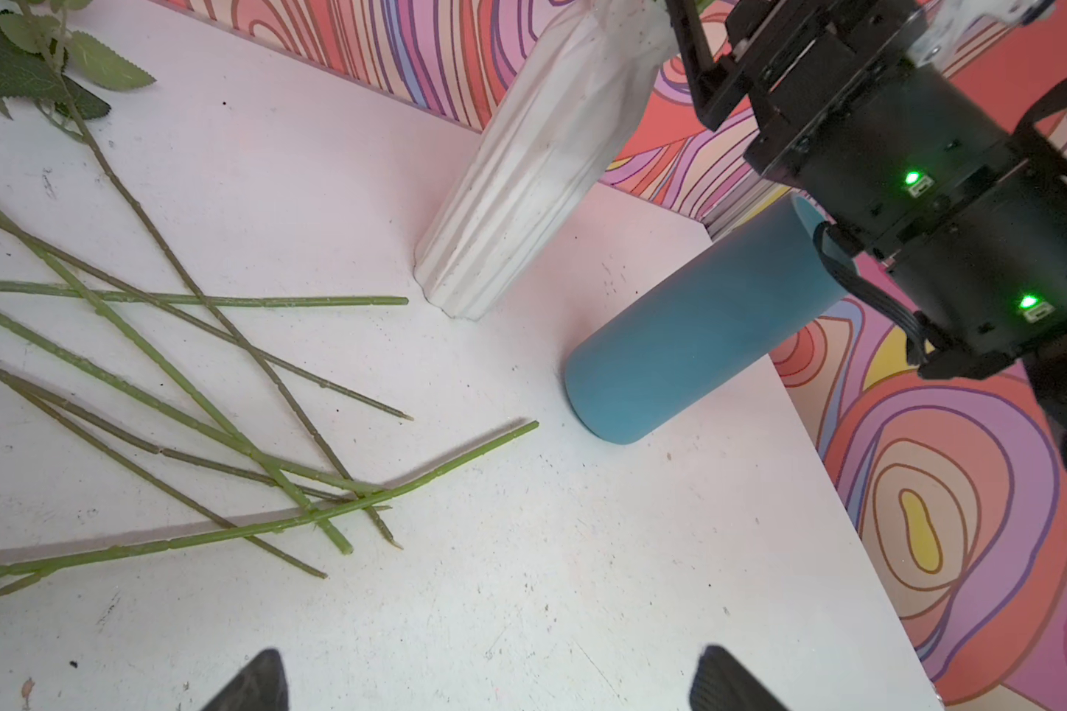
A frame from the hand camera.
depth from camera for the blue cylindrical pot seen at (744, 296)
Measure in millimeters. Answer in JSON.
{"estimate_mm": 330}
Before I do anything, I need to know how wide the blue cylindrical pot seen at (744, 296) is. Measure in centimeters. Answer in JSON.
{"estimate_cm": 8.3}
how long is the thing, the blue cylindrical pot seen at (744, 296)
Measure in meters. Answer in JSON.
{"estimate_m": 0.206}
